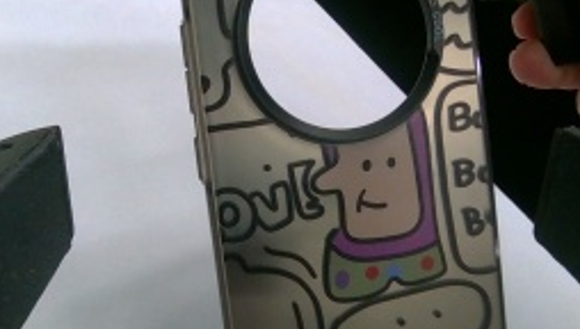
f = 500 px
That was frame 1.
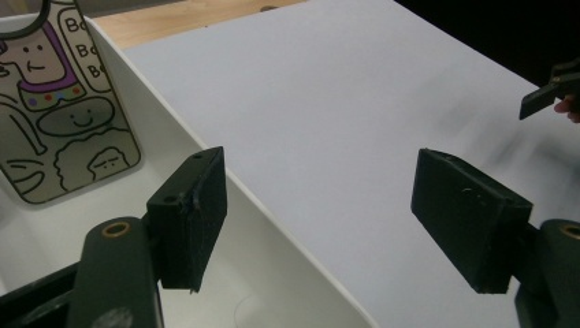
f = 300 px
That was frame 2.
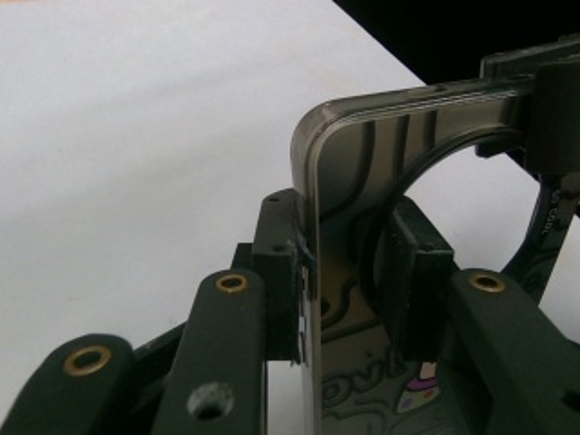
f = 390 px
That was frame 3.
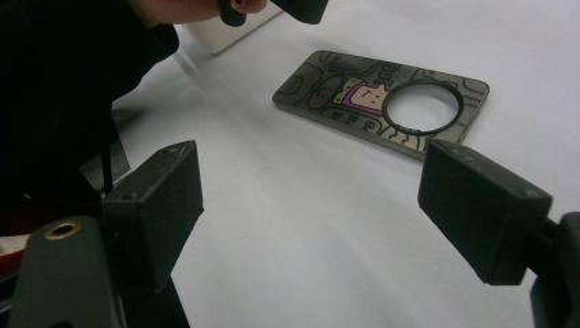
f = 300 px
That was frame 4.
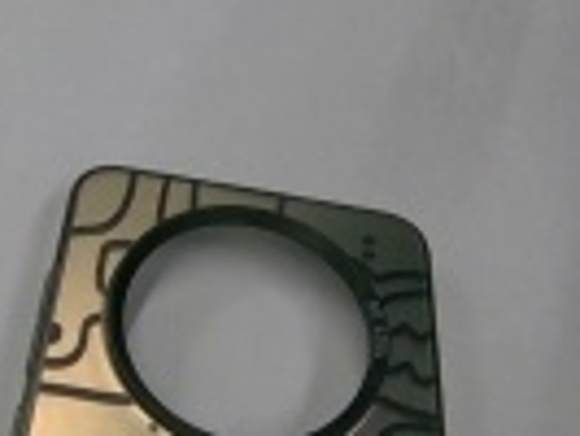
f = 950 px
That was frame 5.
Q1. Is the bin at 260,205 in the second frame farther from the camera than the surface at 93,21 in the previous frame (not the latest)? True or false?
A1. False

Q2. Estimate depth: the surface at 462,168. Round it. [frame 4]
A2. 7 cm

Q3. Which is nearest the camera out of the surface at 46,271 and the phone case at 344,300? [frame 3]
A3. The phone case at 344,300

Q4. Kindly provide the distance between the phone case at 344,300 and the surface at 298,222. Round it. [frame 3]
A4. 2 cm

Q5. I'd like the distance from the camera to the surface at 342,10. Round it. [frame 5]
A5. 27 cm

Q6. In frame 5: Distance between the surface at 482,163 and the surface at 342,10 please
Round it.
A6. 6 cm

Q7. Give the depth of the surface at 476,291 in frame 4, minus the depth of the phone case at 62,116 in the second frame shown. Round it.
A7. -4 cm

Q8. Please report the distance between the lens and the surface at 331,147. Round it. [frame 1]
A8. 13 cm

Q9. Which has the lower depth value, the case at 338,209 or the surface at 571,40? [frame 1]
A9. The case at 338,209

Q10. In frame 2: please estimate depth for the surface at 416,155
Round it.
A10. 33 cm

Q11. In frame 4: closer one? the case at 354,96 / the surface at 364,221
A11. The surface at 364,221

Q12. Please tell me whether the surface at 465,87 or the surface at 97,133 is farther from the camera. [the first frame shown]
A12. The surface at 97,133

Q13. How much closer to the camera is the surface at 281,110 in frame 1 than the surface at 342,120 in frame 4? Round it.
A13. 11 cm

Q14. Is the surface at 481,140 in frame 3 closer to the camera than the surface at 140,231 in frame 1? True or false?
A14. True

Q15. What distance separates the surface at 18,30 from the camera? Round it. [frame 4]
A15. 24 cm

